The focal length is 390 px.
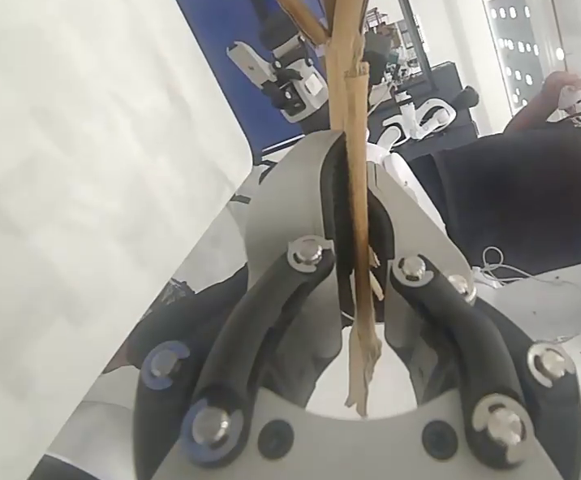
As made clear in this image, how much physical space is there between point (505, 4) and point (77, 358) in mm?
8012

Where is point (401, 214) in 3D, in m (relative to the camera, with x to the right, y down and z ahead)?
(0.030, -0.007, 0.105)

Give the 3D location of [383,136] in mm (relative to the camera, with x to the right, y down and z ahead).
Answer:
(813, -912, 3309)

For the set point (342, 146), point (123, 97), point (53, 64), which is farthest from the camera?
point (123, 97)

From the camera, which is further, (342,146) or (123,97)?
(123,97)

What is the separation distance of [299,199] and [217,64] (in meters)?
0.626

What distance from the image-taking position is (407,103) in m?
3.050

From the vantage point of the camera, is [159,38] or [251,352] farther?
[159,38]

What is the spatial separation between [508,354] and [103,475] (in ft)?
2.501

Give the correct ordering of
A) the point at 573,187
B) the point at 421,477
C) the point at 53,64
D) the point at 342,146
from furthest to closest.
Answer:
the point at 573,187 > the point at 53,64 > the point at 342,146 > the point at 421,477

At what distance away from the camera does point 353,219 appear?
11.6 cm

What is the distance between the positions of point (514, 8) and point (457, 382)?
8078mm

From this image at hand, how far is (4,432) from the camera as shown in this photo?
0.263 m

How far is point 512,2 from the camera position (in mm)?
5773

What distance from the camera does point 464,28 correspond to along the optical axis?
6.082 metres

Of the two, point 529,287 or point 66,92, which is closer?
point 66,92

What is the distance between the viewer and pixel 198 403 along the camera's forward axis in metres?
0.070

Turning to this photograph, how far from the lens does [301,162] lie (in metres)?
0.115

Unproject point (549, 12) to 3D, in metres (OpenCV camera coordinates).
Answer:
(4.582, -4.001, 5.646)

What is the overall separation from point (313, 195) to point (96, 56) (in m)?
0.398

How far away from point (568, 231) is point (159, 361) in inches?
28.75

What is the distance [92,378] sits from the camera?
325 mm

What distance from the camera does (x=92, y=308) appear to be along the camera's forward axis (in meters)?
0.337
